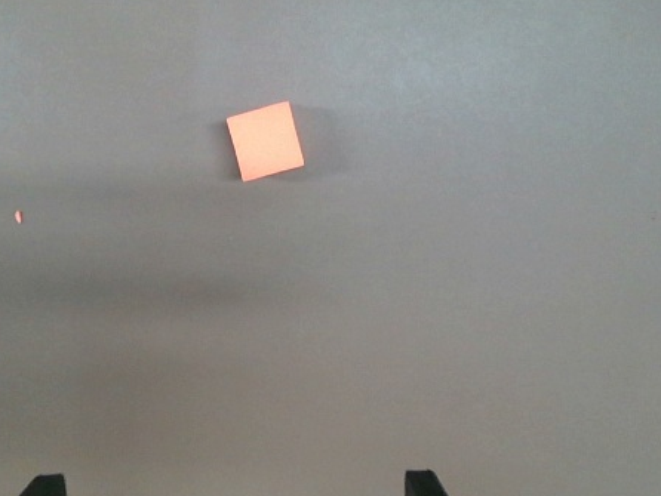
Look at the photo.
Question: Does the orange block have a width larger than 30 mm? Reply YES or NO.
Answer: YES

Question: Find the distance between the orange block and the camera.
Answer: 533 mm or so.

